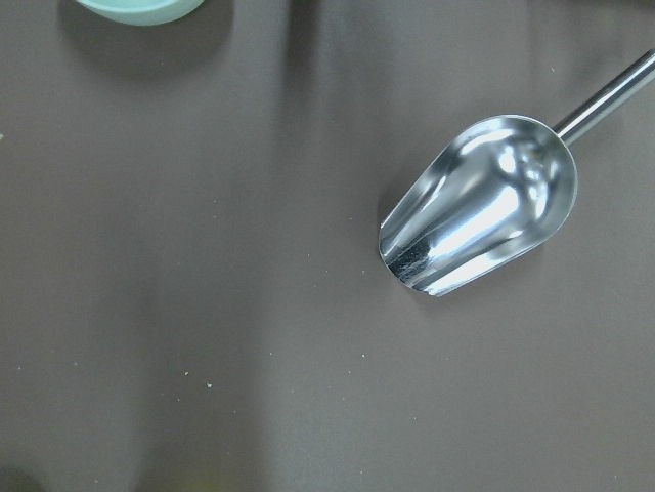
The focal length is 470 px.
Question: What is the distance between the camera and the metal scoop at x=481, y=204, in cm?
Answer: It's roughly 34.6 cm from the lens.

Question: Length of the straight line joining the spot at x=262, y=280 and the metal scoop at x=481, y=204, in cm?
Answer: roughly 17.2 cm

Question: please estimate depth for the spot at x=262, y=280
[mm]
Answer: About 360 mm from the camera.

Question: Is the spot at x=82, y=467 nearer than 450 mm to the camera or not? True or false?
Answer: True.

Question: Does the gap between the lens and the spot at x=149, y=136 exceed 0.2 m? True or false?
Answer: True.

